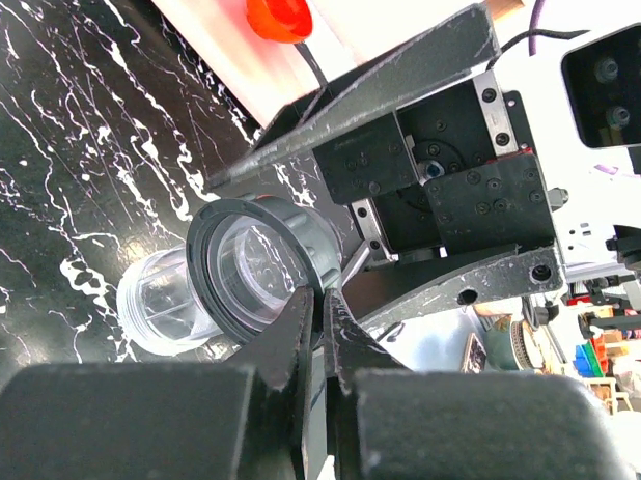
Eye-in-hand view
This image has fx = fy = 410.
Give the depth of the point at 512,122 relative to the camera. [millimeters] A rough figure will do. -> 178 millimetres.
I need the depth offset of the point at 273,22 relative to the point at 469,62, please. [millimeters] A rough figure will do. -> 395 millimetres.
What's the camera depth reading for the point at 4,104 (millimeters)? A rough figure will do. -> 347 millimetres.
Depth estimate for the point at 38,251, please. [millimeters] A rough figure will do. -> 335 millimetres.
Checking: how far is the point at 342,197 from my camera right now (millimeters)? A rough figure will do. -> 215 millimetres.
